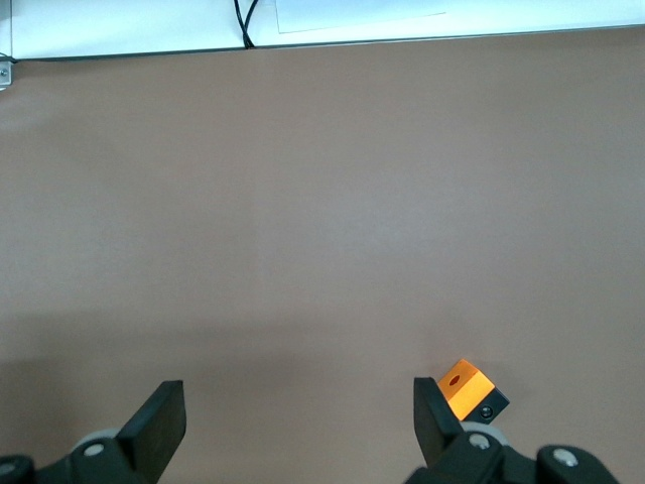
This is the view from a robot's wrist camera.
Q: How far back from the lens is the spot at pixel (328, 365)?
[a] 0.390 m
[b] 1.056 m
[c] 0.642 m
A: [c] 0.642 m
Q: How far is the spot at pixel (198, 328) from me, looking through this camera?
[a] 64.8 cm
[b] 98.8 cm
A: [a] 64.8 cm
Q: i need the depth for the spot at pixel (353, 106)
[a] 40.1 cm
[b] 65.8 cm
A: [b] 65.8 cm
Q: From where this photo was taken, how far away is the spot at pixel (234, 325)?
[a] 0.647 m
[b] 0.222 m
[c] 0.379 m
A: [a] 0.647 m
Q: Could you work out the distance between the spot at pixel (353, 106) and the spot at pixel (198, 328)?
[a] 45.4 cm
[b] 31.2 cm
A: [a] 45.4 cm
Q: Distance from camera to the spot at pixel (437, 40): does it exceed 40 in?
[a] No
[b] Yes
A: [a] No
